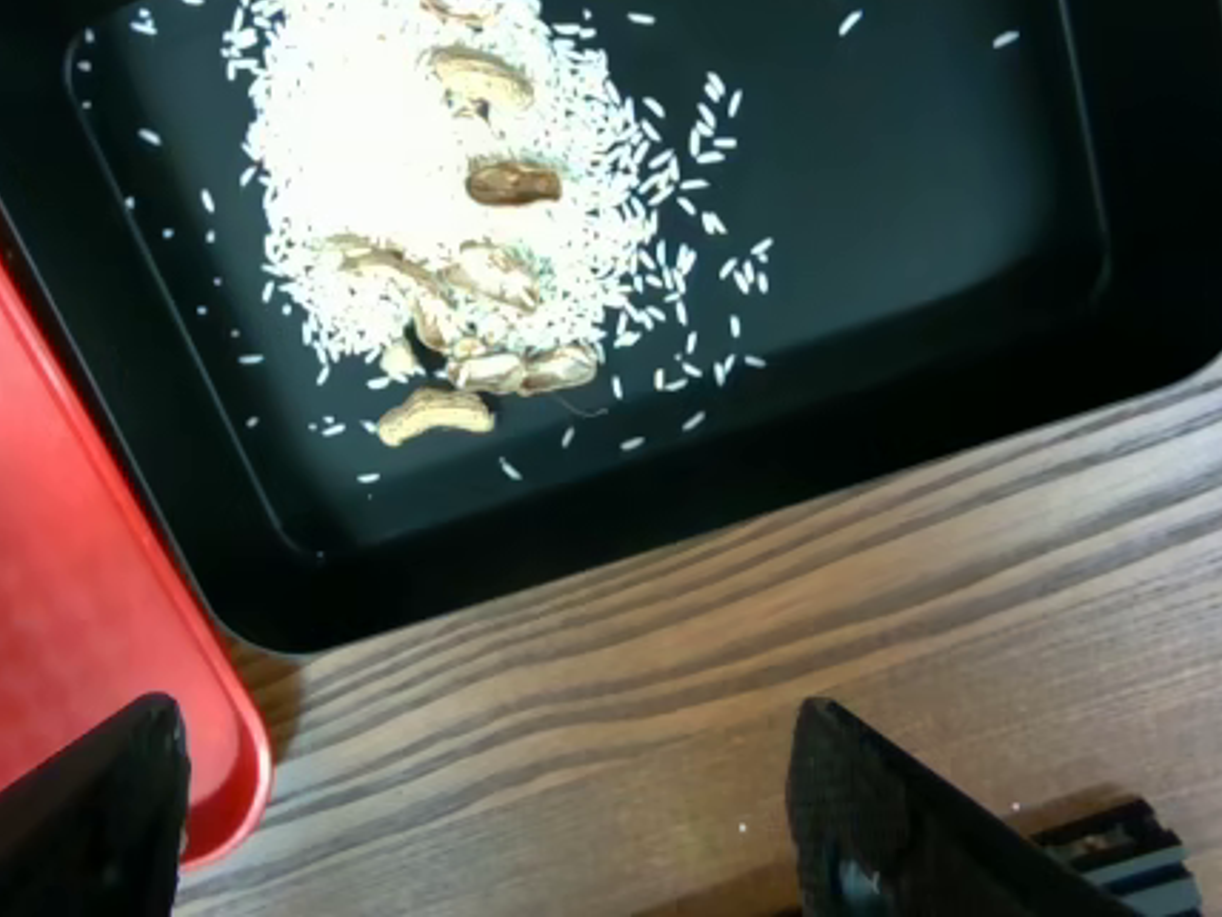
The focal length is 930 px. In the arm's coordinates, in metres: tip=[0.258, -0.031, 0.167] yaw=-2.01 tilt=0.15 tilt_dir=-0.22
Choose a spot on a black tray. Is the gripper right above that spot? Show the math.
Black tray: pixel (992, 189)
Where the gripper would land: (508, 353)
Offset right in the picture ~ 0.126 m
Offset up in the picture ~ 0.045 m
Picture right, in the arm's axes = (cos(yaw), sin(yaw)) = (cos(-2.01), sin(-2.01)) = (-0.425, -0.905)
Picture up, in the arm's axes = (-sin(yaw), cos(yaw)) = (0.905, -0.425)
Move = offset right * picture right + offset up * picture up = 0.126 * (-0.425, -0.905) + 0.045 * (0.905, -0.425) = (-0.013, -0.133) m
New position = tip + move = (0.258, -0.031) + (-0.013, -0.133) = (0.245, -0.164) m
Distance to move = sqrt((-0.013)**2 + (-0.133)**2) = 0.134 m
Lined up (within 0.02 m)? 0.134 >= 0.02, so no
